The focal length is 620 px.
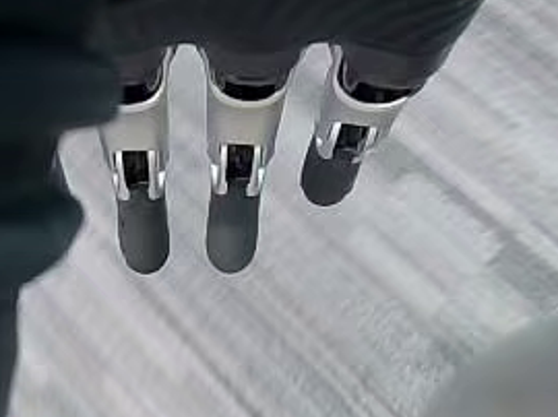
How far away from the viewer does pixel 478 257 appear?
565 millimetres

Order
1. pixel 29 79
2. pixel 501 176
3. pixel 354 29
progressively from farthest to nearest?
1. pixel 501 176
2. pixel 354 29
3. pixel 29 79

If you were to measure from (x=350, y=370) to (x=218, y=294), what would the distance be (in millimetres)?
158

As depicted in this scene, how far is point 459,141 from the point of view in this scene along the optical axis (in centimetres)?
58.6

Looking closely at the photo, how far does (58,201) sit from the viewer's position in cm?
6.0

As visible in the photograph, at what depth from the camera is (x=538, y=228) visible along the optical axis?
555mm

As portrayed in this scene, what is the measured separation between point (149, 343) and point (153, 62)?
0.591 m

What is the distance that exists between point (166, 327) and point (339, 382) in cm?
19.7

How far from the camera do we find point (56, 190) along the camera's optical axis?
0.060 meters

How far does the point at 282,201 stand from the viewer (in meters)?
0.640

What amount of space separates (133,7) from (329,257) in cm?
54.4

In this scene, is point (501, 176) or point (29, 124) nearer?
point (29, 124)

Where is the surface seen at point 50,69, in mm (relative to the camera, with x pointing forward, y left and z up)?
(54, 20, 12)

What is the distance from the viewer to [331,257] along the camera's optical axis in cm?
61.2

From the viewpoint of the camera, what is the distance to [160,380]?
65.5cm

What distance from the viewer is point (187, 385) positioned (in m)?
0.644

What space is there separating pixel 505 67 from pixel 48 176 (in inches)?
22.66

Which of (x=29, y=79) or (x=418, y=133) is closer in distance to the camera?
(x=29, y=79)

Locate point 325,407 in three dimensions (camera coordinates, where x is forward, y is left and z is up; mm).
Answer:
(592, -45, -192)

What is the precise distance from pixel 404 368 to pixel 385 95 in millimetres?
473

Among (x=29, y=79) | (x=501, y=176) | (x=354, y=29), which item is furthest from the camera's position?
(x=501, y=176)

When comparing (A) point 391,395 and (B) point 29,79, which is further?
(A) point 391,395

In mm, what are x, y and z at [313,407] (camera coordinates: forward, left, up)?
(596, -33, -194)
